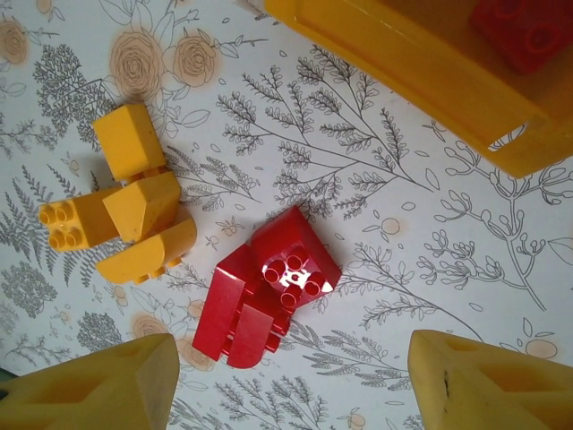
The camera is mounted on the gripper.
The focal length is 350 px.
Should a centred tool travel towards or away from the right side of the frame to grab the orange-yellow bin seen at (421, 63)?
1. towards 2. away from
1

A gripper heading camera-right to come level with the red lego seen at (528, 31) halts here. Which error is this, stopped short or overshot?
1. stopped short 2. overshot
1

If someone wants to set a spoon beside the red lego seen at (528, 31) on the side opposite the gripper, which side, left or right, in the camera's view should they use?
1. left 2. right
2

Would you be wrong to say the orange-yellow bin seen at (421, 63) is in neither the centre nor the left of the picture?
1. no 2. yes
1

